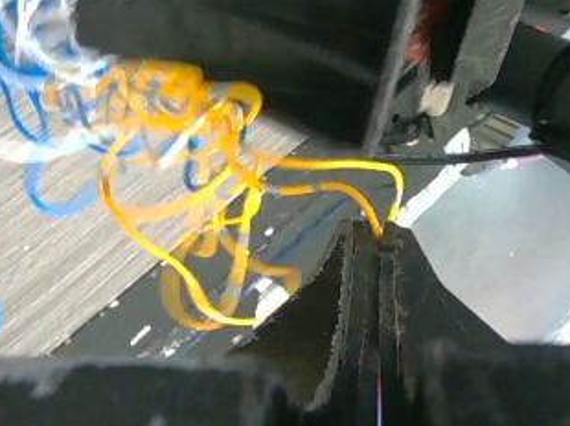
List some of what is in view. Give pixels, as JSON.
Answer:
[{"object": "orange strand", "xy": [335, 182]}]

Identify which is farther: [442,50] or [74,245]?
[74,245]

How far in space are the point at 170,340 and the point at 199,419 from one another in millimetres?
394

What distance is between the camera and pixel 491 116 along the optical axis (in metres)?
0.506

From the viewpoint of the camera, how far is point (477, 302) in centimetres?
63.9

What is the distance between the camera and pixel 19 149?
1.022ft

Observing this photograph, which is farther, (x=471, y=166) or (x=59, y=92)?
(x=471, y=166)

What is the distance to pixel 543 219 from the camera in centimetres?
65.3

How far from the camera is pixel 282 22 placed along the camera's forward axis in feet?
0.536

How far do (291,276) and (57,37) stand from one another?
0.214m

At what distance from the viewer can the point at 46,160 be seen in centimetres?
32.2

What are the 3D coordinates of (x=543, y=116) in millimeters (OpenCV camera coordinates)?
(150, -56, 401)

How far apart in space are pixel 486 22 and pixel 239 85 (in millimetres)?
63

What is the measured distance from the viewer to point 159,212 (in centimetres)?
37.2

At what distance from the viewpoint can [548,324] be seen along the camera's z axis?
2.544 feet

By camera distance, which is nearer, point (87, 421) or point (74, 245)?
point (87, 421)

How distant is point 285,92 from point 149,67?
0.115 feet

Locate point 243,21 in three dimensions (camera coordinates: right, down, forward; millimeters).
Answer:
(-9, -44, 165)
